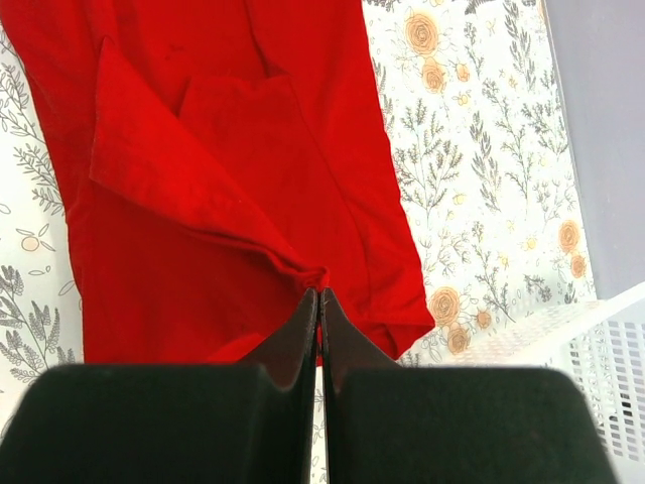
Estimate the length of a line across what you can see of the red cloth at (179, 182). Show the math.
Real size ≈ 24.8 cm
Endpoints: (65, 208), (385, 136)
Size in the image = √((385 - 65)² + (208 - 136)²) = 328 px
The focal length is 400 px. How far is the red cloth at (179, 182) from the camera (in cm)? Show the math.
Depth = focal length × real size / size in the image = 400 × 24.8 / 328 = 30.2 cm
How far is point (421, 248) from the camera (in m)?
0.377
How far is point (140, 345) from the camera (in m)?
0.255
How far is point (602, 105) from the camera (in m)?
0.449
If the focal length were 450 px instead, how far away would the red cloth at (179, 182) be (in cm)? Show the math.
Depth = focal length × real size / size in the image = 450 × 24.8 / 328 = 34.0 cm
